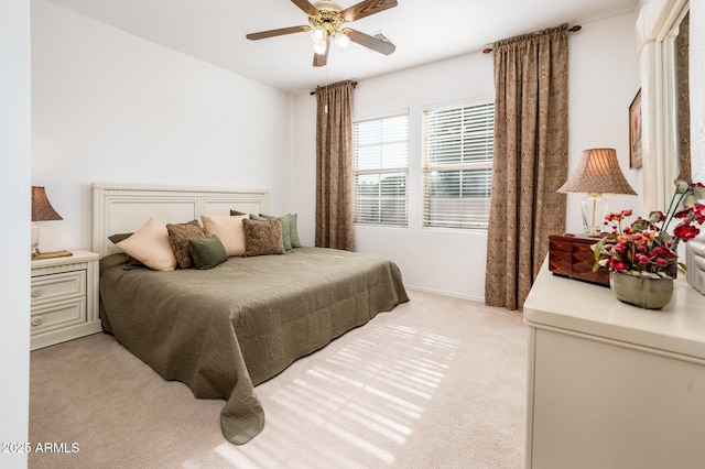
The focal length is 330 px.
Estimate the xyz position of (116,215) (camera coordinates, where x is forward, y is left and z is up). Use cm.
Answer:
(312, 223, 18)

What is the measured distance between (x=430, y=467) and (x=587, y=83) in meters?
3.40

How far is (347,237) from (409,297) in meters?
1.19

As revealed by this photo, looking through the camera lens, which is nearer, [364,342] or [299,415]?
[299,415]

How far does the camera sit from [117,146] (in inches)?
124

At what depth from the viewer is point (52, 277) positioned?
249cm

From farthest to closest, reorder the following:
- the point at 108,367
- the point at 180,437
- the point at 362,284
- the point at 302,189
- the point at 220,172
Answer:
1. the point at 302,189
2. the point at 220,172
3. the point at 362,284
4. the point at 108,367
5. the point at 180,437

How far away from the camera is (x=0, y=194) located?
44 cm

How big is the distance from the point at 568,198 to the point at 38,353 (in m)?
4.54

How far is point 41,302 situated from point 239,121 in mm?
2798

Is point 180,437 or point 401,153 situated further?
point 401,153

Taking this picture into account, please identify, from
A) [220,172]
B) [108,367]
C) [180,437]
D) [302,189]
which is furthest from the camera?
[302,189]

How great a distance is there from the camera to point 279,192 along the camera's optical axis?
4.89 m

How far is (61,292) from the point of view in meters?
2.55

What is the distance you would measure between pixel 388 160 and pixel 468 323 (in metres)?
2.25

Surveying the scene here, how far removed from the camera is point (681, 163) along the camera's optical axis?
1383 millimetres

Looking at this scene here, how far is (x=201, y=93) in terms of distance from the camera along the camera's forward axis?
3.80 metres

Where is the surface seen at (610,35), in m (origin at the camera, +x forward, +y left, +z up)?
(2.89, -2.26, 1.74)

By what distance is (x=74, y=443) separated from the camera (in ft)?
4.98

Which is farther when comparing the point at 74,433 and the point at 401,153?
the point at 401,153

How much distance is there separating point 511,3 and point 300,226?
11.8ft

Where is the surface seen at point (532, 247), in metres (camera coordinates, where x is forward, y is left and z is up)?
(3.24, -1.77, -0.12)

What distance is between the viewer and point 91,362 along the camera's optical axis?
2.28 metres
